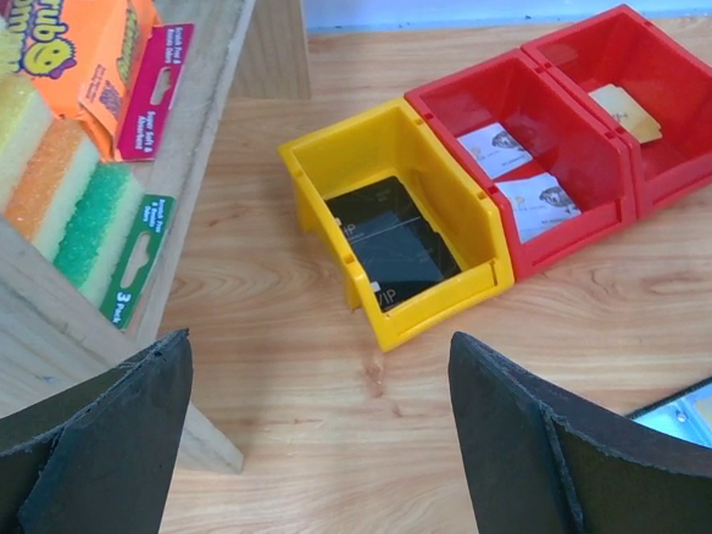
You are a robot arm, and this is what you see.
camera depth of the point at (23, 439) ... 7.0 cm.
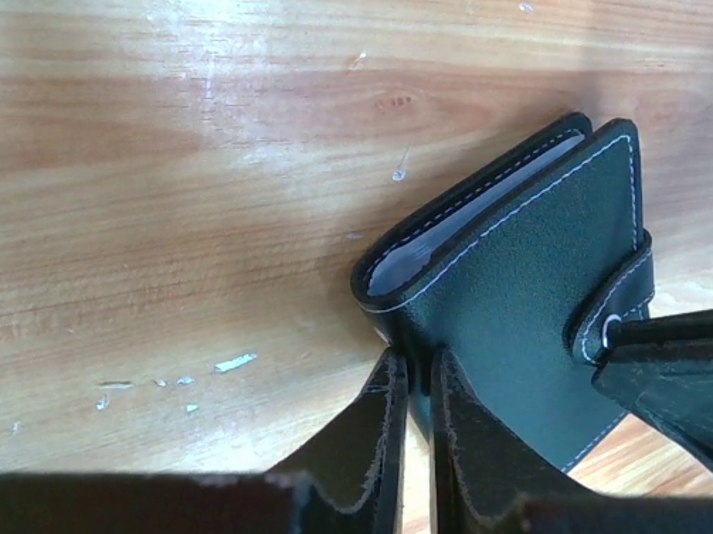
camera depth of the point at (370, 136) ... 12.6 cm.
